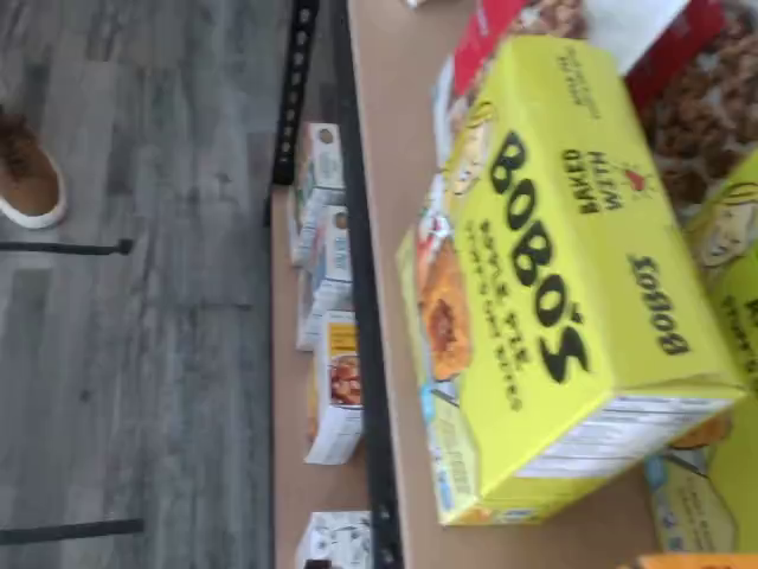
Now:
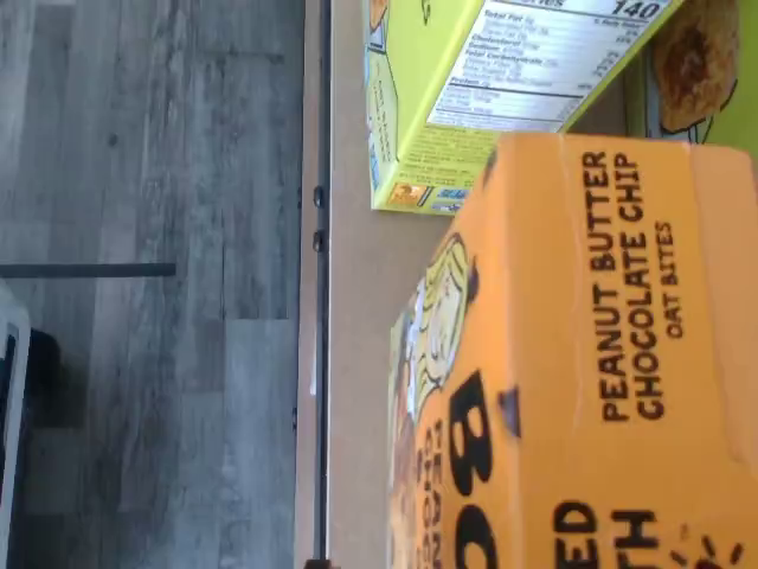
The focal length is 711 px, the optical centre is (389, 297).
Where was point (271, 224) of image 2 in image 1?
[242, 469]
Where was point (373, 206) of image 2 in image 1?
[442, 522]
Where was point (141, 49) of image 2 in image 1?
[115, 306]
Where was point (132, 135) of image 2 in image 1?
[103, 389]
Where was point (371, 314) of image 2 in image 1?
out of view
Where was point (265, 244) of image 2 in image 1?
[236, 491]
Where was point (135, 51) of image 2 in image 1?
[109, 309]
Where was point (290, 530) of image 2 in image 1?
out of view
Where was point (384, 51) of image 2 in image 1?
[458, 405]
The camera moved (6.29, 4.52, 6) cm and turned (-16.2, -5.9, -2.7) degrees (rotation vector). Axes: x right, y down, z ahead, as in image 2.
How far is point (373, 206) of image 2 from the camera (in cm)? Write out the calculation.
In image 1: (442, 522)
Lens distortion: small
Corrected for the turn = (442, 522) rotated by (16.2, 5.9, 2.7) degrees = (507, 319)
Shift in x = 507 - 373 = 134 px
Pixels from centre = 507 - 389 = 118 px
Depth = (focal length * move right - pixels from centre * move ahead) / shift = (711 * 6.29 - 118 * 6) / 134 = (4472.19 - 708) / 134 = 3764.19 / 134 = 28.1 cm
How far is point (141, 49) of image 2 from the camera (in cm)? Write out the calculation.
In image 1: (115, 306)
Lens distortion: small
Corrected for the turn = (115, 306) rotated by (16.2, 5.9, 2.7) degrees = (192, 92)
Shift in x = 192 - 141 = 51 px
Pixels from centre = 192 - 389 = -197 px
Depth = (focal length * move right - pixels from centre * move ahead) / shift = (711 * 6.29 - (-197) * 6) / 51 = (4472.19 - (-1182)) / 51 = 5654.19 / 51 = 110.9 cm
